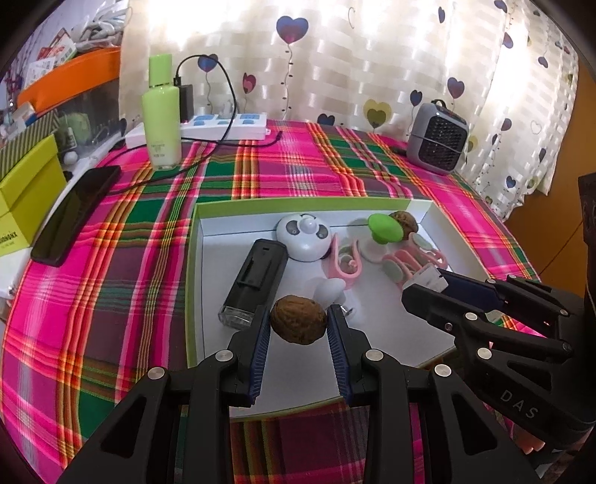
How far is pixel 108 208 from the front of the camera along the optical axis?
7.38 inches

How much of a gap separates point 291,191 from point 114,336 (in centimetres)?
21.7

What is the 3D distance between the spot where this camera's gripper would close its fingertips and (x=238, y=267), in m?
0.06

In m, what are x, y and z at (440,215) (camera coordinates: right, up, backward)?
(0.154, 0.042, -0.211)

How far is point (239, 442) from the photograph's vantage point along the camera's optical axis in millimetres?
93

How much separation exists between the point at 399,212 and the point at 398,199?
13 mm

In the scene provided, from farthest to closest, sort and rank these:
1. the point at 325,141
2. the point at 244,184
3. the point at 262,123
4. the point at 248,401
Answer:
the point at 325,141 → the point at 262,123 → the point at 244,184 → the point at 248,401

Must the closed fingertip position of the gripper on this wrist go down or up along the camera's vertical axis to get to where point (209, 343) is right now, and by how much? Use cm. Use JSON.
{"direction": "down", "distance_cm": 2.1}

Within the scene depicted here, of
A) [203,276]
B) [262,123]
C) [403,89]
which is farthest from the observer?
[403,89]

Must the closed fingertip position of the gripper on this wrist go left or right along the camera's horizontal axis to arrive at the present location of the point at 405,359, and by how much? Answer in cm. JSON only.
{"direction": "right", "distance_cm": 7.7}

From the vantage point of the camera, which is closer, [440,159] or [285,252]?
[285,252]

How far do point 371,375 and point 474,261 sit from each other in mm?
181

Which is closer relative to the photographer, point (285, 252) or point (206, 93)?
point (285, 252)

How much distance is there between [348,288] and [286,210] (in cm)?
7.9

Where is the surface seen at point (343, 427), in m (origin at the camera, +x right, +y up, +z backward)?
(0.027, -0.103, -0.106)

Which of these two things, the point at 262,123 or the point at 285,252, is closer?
the point at 285,252

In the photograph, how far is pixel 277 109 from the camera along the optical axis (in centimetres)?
42.4

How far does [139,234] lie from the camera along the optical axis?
175 mm

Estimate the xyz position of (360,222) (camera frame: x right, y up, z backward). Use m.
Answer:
(0.061, 0.030, -0.215)

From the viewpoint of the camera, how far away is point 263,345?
0.09m

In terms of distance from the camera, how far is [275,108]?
42.1cm

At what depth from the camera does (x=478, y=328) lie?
75mm

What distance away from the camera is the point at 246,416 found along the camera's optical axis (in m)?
0.08

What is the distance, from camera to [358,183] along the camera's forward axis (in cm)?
27.1

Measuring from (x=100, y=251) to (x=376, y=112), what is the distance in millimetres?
588

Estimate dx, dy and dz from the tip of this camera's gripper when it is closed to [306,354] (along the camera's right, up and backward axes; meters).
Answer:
(0.006, -0.029, -0.004)

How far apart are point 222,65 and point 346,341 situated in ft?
1.75
